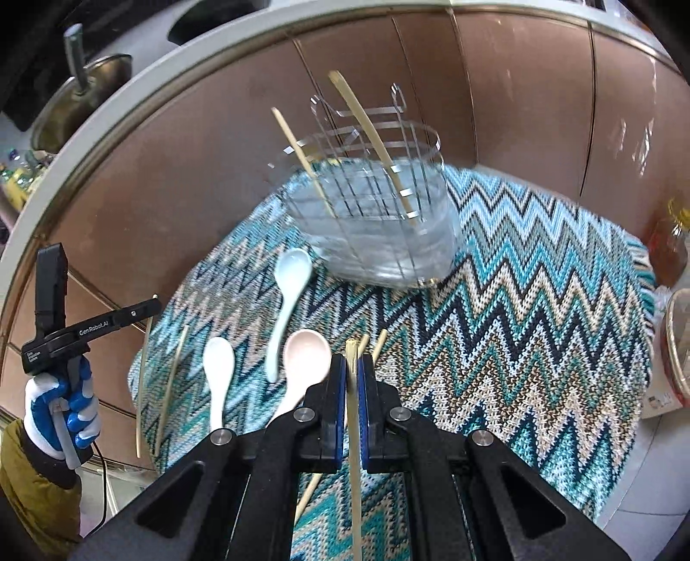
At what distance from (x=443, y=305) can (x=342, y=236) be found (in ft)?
0.359

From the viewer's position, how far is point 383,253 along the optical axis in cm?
21.6

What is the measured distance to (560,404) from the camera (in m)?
0.144

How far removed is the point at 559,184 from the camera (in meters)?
0.674

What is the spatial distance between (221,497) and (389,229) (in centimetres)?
18.4

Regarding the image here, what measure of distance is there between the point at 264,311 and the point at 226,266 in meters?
0.140

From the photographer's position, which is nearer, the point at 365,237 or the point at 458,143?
the point at 365,237

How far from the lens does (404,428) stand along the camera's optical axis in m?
0.066

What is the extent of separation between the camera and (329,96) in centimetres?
43.2

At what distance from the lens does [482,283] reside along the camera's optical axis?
231 mm

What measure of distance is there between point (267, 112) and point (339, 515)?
56.6cm

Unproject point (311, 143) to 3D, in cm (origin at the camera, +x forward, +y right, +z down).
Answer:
(47.4, -8.0, -30.5)

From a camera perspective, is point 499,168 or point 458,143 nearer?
point 458,143

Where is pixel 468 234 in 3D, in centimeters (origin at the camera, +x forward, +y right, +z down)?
(26.9, 13.0, -6.6)

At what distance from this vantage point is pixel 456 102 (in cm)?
66.3

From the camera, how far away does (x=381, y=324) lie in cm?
24.3

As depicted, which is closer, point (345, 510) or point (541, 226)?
point (345, 510)

